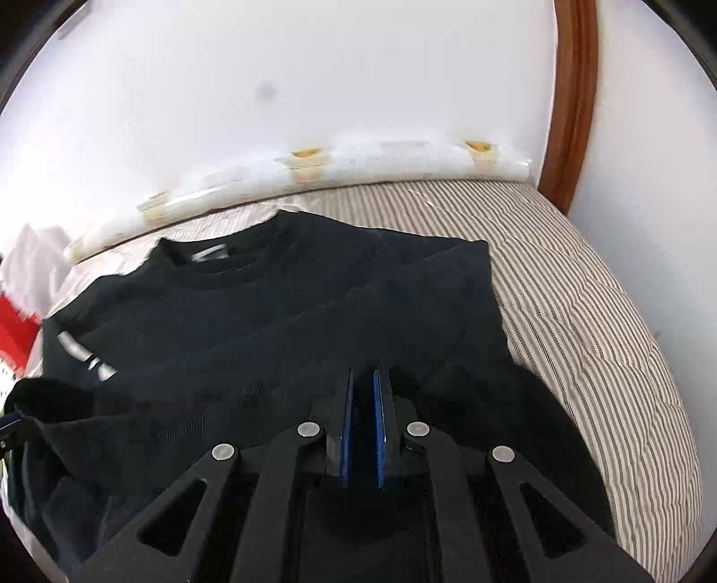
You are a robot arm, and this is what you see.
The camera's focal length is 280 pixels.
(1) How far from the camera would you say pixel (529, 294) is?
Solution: approximately 0.223 m
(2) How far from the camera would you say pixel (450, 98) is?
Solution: approximately 0.305 m
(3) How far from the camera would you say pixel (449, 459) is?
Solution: approximately 0.060 m
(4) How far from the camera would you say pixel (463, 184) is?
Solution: approximately 0.359 m
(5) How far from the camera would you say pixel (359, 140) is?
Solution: approximately 0.343 m
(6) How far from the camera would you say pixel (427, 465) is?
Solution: approximately 0.060 m
